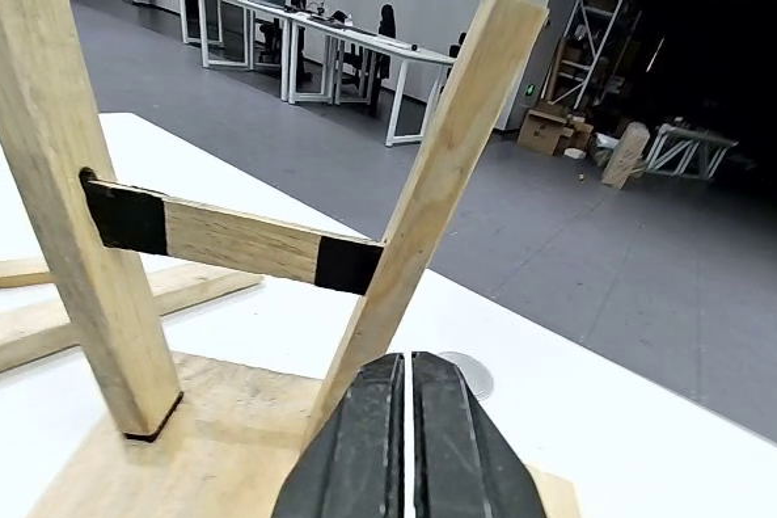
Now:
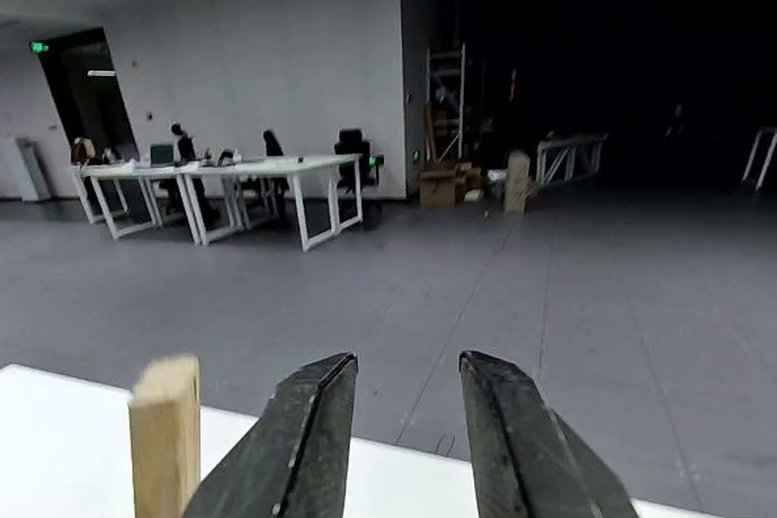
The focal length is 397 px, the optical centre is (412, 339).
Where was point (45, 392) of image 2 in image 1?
[166, 141]
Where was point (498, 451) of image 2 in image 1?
on the gripper
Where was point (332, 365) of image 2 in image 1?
on the gripper
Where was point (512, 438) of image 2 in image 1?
on the gripper
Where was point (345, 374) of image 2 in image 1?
on the gripper
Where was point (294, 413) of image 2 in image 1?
on the gripper
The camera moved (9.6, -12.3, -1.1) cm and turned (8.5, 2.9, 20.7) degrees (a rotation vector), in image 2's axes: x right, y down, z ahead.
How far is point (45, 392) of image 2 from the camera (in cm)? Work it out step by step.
In image 1: (166, 141)
Lens distortion: small
With the camera's turn undone = (166, 141) rotated by (-8.5, -2.9, -20.7) degrees = (105, 303)
Shift in y = 303 - 392 = -89 px
Pixels from centre = 303 - 339 = -36 px
Depth = (focal length · move down - pixels from centre · move ahead) / shift = (397 · (-12.3) - (-36) · (-1.1)) / (-89) = (-4883.1 - 39.6) / (-89) = -4922.7 / (-89) = 55.3 cm
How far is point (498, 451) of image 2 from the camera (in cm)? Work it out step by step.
In image 1: it moves with the camera, so can't triangulate
Estimated depth ≈ 6.4 cm
